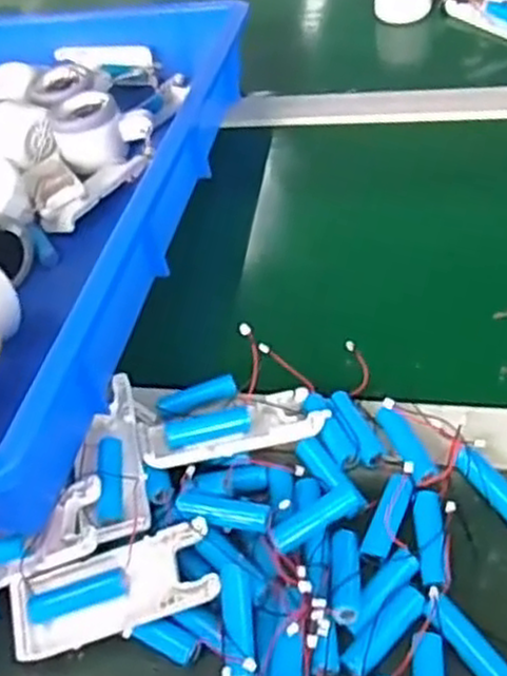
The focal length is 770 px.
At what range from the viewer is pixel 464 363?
0.489 meters

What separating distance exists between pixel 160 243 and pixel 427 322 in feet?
0.617

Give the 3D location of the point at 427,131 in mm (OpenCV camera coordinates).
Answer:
(152, -180, 668)

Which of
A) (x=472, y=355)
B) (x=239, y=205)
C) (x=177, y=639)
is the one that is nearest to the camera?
(x=177, y=639)

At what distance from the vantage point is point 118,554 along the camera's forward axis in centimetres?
40.6

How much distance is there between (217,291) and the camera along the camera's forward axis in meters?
0.632

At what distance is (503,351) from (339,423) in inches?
4.77

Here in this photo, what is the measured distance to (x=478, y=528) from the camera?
0.420 m

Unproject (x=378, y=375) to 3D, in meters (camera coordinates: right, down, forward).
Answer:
(0.078, 0.023, 0.486)

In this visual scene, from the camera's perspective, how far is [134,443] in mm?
470

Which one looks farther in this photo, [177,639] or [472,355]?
[472,355]

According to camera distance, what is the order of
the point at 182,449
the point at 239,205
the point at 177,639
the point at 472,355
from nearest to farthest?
the point at 177,639 < the point at 182,449 < the point at 472,355 < the point at 239,205

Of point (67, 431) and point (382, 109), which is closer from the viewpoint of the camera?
point (67, 431)

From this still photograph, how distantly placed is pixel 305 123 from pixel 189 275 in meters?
0.184

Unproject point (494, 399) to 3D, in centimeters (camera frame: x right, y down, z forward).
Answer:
(14.6, 3.7, 47.3)

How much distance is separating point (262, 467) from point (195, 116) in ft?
0.895

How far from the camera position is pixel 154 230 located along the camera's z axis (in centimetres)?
50.2

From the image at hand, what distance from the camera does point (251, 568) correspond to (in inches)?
15.41

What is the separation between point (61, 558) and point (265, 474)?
4.66 inches

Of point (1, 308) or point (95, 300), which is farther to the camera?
point (1, 308)

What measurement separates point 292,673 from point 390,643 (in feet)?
0.166

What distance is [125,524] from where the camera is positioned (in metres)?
0.412

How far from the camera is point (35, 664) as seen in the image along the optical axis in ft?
1.334
